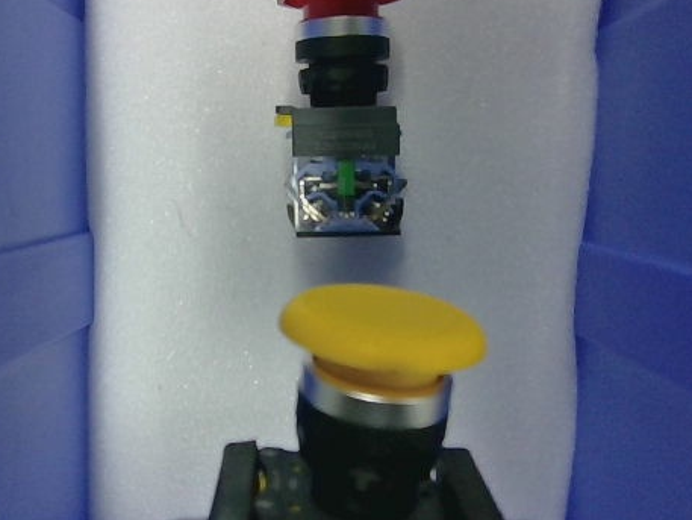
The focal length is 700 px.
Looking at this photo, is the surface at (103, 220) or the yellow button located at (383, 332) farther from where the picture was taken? the surface at (103, 220)
